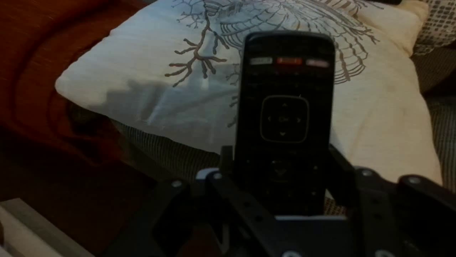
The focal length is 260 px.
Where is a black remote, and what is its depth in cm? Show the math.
Pixel: (287, 66)
Opposite edges: (237, 119), (330, 126)
Apparent span = √((330 − 237)² + (126 − 119)²) = 93 px
Physical span ≈ 5.1 cm
Distance from the camera = focal length × physical span ÷ apparent span = 260 × 5.1 ÷ 93 = 14.3 cm
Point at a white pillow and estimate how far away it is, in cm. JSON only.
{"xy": [154, 77], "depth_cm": 27.3}
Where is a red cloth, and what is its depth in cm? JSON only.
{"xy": [51, 29], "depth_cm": 43.3}
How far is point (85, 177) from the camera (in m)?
0.597
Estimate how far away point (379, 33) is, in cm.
37.7
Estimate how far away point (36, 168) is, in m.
0.597
